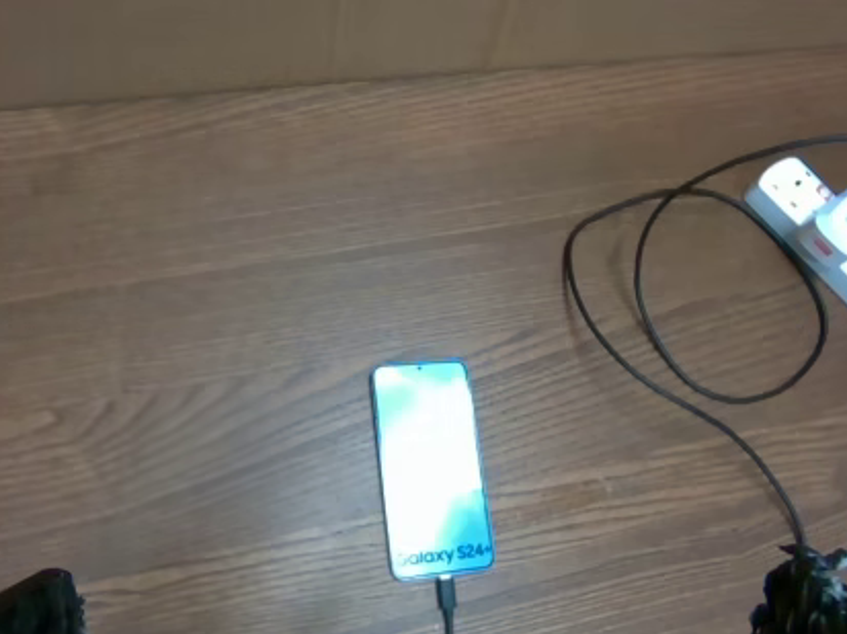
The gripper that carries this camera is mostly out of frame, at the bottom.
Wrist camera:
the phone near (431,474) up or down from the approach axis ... down
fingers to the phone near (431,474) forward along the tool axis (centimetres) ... 34
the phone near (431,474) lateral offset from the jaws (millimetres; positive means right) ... +20
